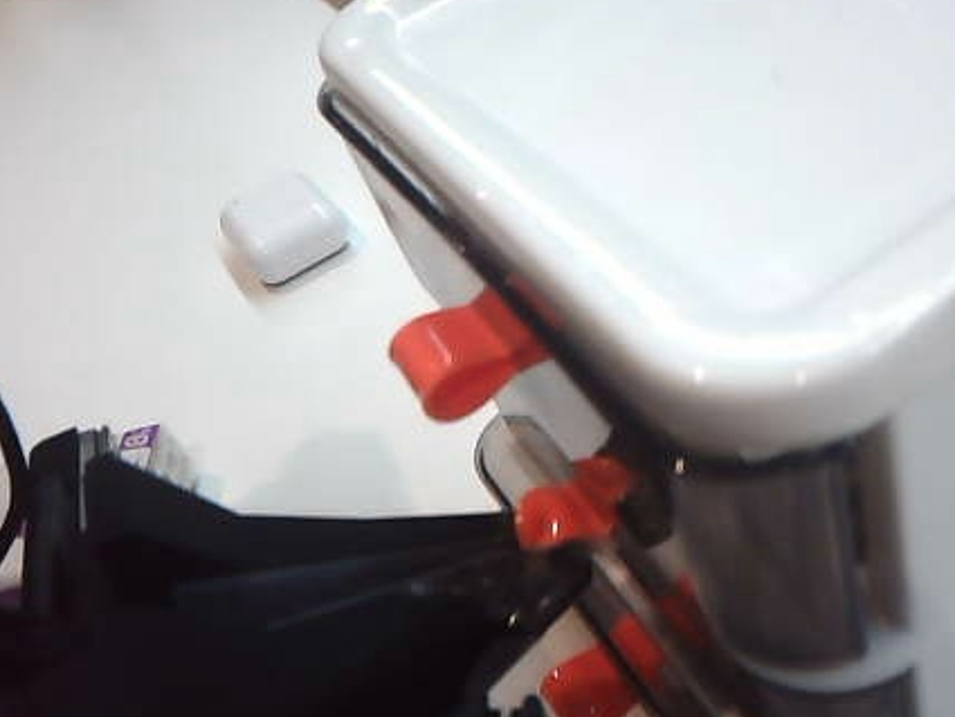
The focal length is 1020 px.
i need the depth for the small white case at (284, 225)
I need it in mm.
Roughly 405 millimeters
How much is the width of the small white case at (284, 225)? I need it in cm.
Roughly 4.0 centimeters
